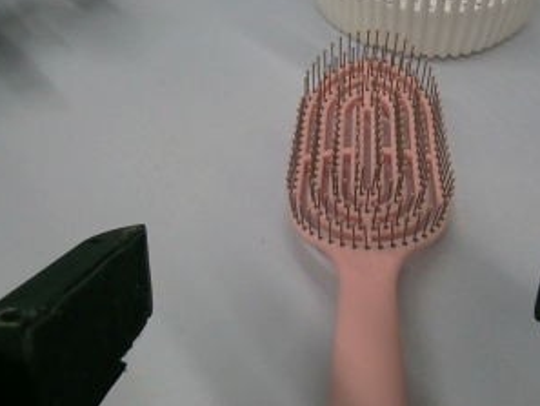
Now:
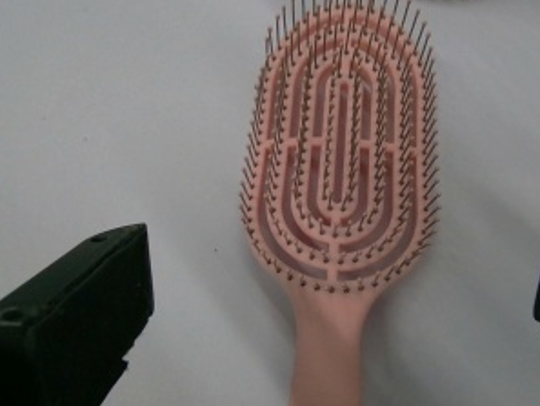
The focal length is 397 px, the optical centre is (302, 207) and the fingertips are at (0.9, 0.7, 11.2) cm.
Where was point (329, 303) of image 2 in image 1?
[366, 257]
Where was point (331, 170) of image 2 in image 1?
[361, 169]
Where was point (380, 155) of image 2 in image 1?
[402, 159]
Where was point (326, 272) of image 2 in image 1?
[361, 238]
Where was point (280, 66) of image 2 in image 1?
[316, 102]
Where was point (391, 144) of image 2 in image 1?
[410, 150]
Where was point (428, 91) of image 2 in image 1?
[435, 114]
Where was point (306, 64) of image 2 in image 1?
[336, 99]
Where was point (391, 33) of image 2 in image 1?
[401, 75]
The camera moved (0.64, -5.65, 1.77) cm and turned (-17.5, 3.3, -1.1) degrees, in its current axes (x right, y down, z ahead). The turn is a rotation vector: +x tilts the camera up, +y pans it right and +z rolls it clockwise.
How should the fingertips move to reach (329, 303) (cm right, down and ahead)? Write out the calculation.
Match in image 1: (366, 257)
Lens distortion: small
With the camera's turn undone = (366, 257) rotated by (17.5, -3.3, 1.1) degrees = (343, 136)
Disparity in y = 136 − 303 = -167 px
Pixels from centre = 136 − 207 = -71 px
Depth = (focal length × move down − pixels from centre × move ahead) / disparity = (397 × (-5.65) − (-71) × 1.77) / (-167) = (-2243.05 − (-125.67)) / (-167) = -2117.38 / (-167) = 12.7 cm
Right of the camera = (x − centre x) × depth / focal length = (329 − 302) × 12.7 / 397 = 0.9 cm
Down from the camera = (y − centre y) × depth / focal length = (303 − 207) × 12.7 / 397 = 3.1 cm
From the fingertips = (right, down, depth) − fingertips = (0.9, 3.1, 12.7) − (0.9, 0.7, 11.2) = (0.0, 2.4, 1.5) cm
Between the fingers? no
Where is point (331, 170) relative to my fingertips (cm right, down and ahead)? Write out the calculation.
Match in image 1: (361, 169)
Lens distortion: small
With the camera's turn undone = (361, 169) rotated by (17.5, -3.3, 1.1) degrees = (343, 41)
Disparity in y = 41 − 170 = -129 px
Pixels from centre = 41 − 207 = -166 px
Depth = (focal length × move down − pixels from centre × move ahead) / disparity = (397 × (-5.65) − (-166) × 1.77) / (-129) = (-2243.05 − (-293.82)) / (-129) = -1949.23 / (-129) = 15.1 cm
Right of the camera = (x − centre x) × depth / focal length = (331 − 302) × 15.1 / 397 = 1.1 cm
Down from the camera = (y − centre y) × depth / focal length = (170 − 207) × 15.1 / 397 = -1.4 cm
From the fingertips = (right, down, depth) − fingertips = (1.1, -1.4, 15.1) − (0.9, 0.7, 11.2) = (0.2, -2.1, 3.9) cm
Between the fingers? no
